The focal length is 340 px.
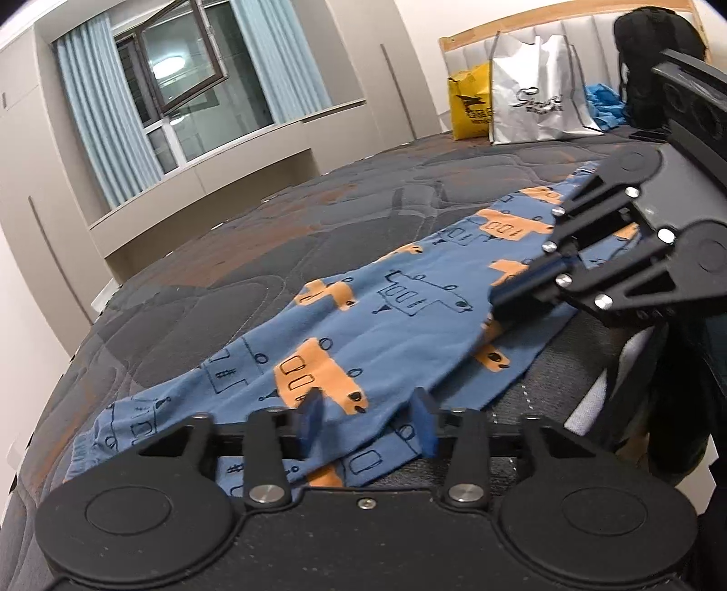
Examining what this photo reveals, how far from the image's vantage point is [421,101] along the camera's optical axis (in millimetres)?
2038

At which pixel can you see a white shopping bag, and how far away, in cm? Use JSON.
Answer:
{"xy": [541, 96], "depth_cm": 66.6}

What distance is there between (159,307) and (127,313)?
176 mm

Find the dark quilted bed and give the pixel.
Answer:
[273,237]

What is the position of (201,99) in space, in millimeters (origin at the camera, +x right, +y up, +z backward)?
(-1315, 1672, -2034)

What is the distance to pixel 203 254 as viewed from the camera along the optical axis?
2.739 feet

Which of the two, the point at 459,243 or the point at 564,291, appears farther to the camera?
the point at 459,243

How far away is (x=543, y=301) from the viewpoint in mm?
166

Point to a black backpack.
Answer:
(654, 59)

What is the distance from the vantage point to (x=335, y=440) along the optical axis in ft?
0.529

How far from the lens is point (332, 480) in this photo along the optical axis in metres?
0.146

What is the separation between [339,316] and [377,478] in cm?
14.4

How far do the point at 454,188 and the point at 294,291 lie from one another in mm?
343

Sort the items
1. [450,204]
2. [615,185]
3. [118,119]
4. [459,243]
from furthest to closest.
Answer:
[118,119] → [450,204] → [459,243] → [615,185]

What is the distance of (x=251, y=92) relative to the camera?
86.52 inches

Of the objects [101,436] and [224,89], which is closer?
[101,436]

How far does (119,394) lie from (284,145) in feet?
5.812

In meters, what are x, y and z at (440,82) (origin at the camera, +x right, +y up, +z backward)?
(0.485, 1.594, -1.919)

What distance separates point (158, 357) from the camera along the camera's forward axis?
1.200 ft

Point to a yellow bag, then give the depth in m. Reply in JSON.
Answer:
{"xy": [470, 108], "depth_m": 0.942}

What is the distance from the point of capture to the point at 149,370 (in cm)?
34.5
